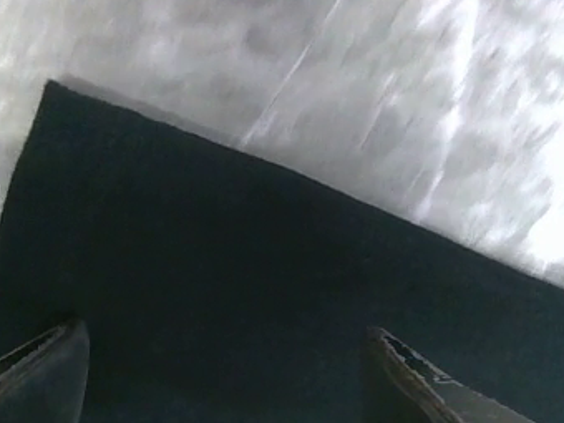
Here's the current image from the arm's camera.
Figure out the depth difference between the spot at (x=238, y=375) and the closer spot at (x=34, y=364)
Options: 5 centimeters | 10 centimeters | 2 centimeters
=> 5 centimeters
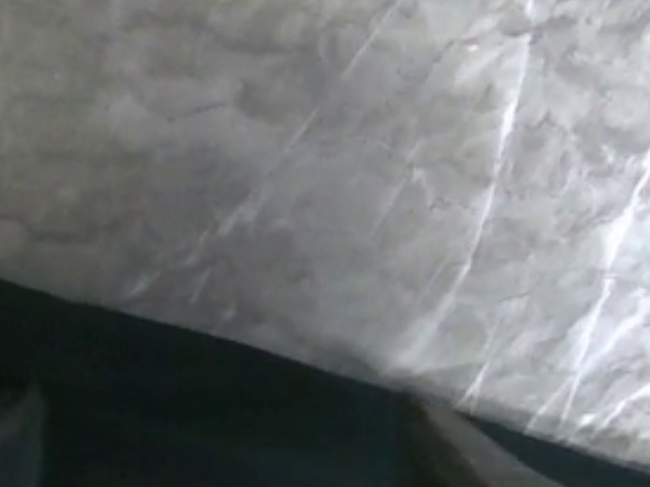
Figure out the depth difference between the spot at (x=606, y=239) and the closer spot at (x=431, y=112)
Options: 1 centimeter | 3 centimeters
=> 3 centimeters
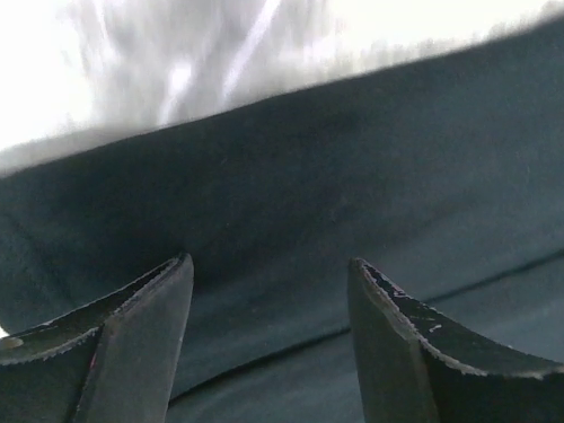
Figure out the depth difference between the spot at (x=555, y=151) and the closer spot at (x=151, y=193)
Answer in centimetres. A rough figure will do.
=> 4 centimeters.
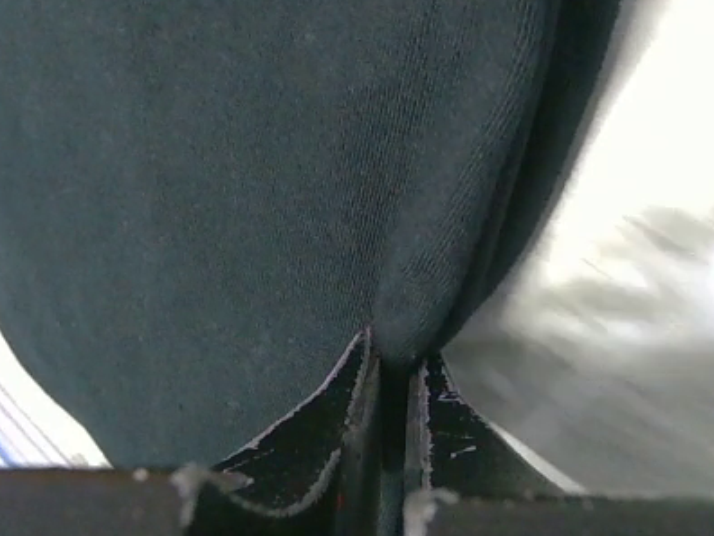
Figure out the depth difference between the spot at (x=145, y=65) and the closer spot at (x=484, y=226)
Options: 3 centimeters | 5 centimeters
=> 5 centimeters
